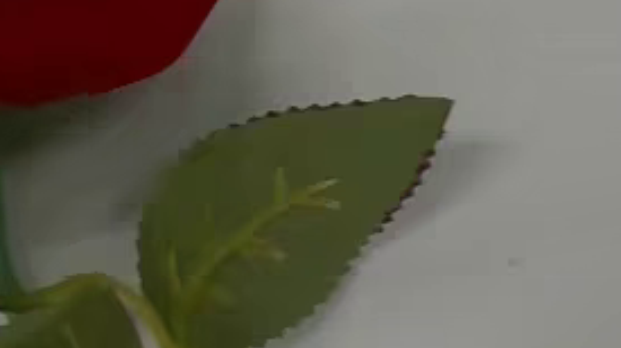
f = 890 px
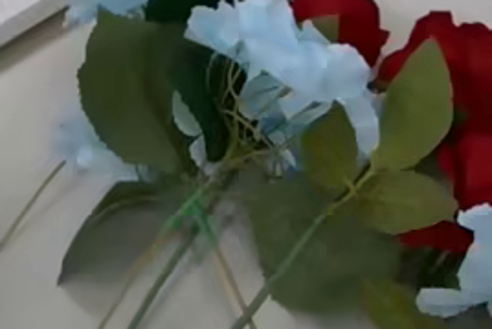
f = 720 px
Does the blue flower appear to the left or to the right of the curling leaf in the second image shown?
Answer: left
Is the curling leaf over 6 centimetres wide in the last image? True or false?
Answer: False
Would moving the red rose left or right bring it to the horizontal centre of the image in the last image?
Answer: left
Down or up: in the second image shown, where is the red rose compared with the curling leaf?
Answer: up
